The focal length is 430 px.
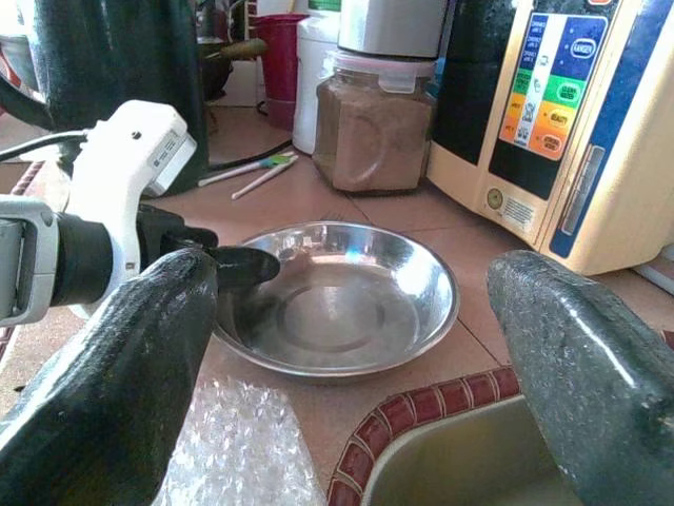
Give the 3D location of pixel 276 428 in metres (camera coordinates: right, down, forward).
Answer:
(-0.026, 0.081, 0.186)

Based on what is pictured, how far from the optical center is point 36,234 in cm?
17.5

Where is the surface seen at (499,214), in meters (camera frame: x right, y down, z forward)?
(0.150, -0.029, 0.379)

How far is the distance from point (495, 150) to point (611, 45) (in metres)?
0.12

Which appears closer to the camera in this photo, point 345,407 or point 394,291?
point 345,407

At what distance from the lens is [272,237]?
0.32m

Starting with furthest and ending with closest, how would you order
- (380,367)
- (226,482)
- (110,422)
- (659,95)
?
(659,95) → (380,367) → (226,482) → (110,422)

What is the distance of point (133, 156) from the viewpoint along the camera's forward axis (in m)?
0.21

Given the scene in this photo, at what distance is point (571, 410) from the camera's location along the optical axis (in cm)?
7.0

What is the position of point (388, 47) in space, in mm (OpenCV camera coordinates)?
(54, -201, 423)

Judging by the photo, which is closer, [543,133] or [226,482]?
[226,482]

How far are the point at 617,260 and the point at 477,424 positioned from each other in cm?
18.4

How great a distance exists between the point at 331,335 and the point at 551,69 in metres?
0.26

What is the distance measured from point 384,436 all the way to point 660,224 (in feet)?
0.91

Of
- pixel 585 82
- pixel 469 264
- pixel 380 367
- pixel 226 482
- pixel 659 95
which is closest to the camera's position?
pixel 226 482

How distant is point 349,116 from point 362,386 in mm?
279

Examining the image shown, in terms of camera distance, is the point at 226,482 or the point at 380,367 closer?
the point at 226,482

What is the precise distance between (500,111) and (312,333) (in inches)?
9.96

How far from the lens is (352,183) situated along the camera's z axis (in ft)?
1.49

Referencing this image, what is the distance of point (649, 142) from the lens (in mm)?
275

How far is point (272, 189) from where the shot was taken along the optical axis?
47.9 cm

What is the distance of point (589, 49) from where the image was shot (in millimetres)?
287

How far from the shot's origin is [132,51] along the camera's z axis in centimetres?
37.4
